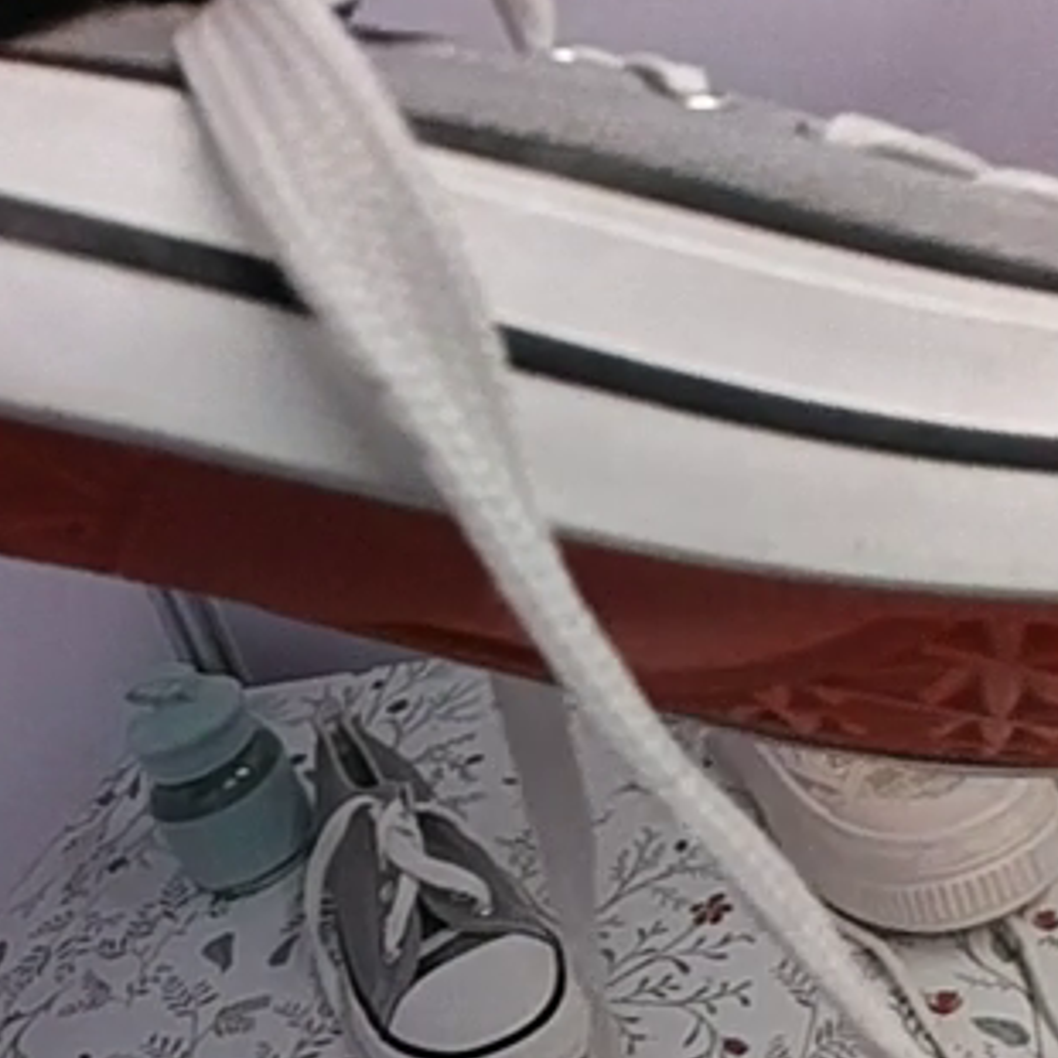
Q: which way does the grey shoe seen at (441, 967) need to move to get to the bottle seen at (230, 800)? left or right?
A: Left
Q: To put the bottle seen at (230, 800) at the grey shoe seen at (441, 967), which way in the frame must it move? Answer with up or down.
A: Down
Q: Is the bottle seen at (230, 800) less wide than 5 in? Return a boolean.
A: True
